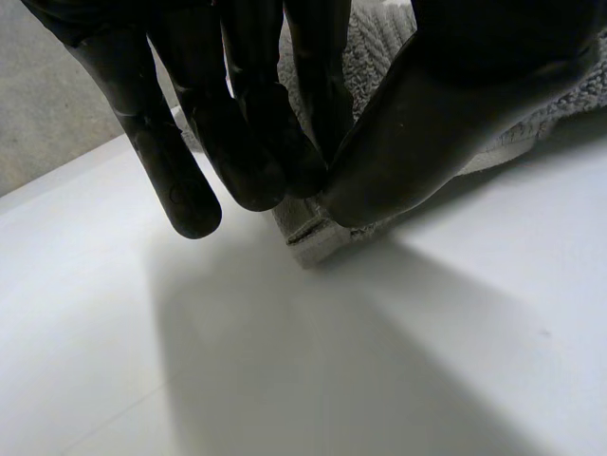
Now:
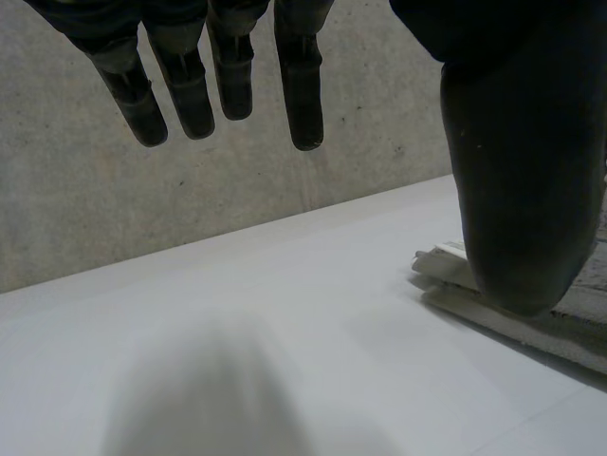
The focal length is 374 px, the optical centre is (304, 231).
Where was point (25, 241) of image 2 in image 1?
[11, 133]
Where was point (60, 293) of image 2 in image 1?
[71, 171]
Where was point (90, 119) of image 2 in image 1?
out of view
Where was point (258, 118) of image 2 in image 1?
out of view
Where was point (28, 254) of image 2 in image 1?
[20, 146]
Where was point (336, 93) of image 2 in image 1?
out of view
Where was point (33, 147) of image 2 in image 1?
out of view
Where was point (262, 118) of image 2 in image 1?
out of view
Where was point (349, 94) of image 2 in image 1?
out of view
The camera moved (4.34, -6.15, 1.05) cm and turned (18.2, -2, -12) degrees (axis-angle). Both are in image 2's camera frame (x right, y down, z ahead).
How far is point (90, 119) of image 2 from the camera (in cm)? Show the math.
Match in image 1: out of view, so can't triangulate
Estimated depth ≈ 54.3 cm
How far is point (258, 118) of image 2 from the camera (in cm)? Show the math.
Match in image 1: out of view, so can't triangulate
Estimated depth ≈ 63.1 cm
